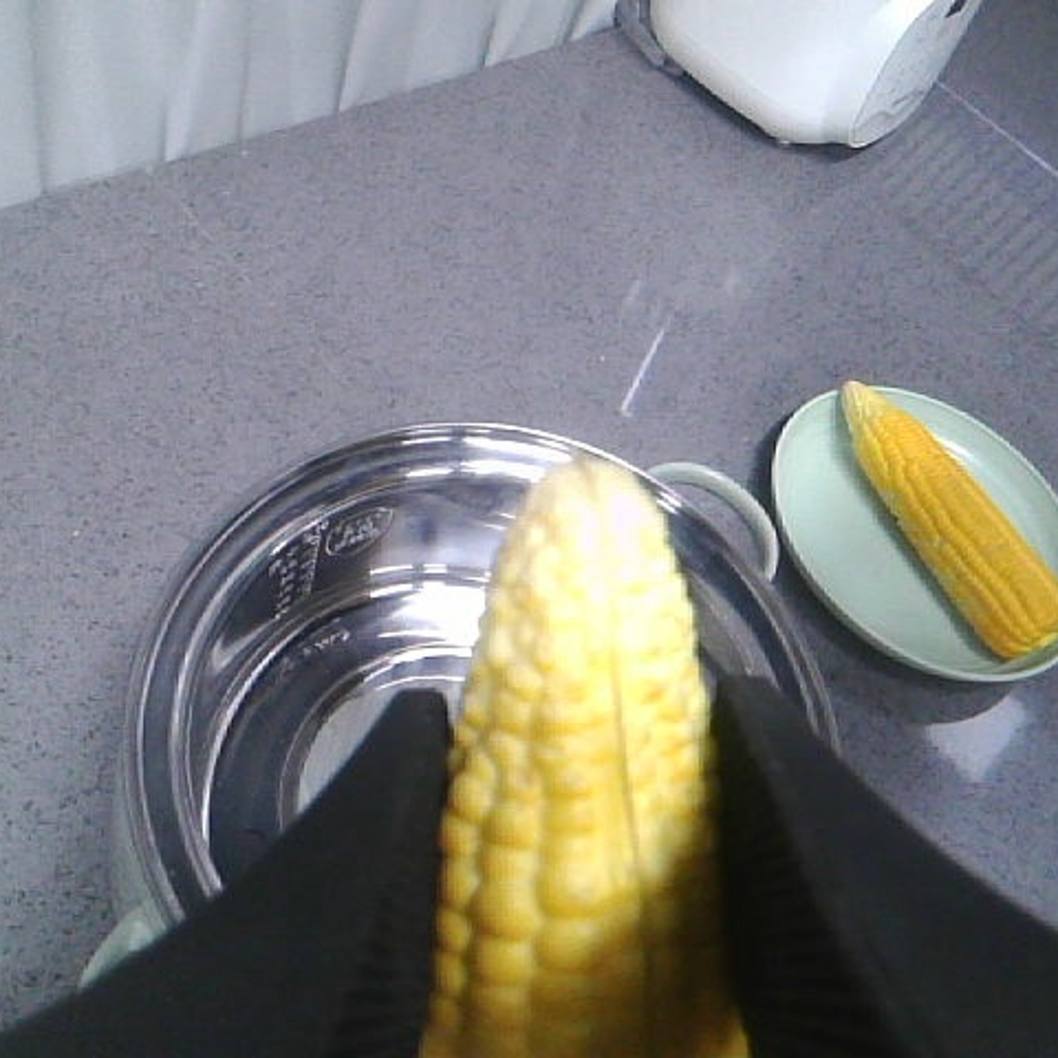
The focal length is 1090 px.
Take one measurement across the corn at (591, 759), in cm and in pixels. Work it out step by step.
True size ≈ 2.4 cm
Edges: (450, 759), (710, 759)
Apparent size = 710 - 450 = 260 px
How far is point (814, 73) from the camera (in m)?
0.78
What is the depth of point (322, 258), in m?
0.63
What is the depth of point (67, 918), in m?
0.40
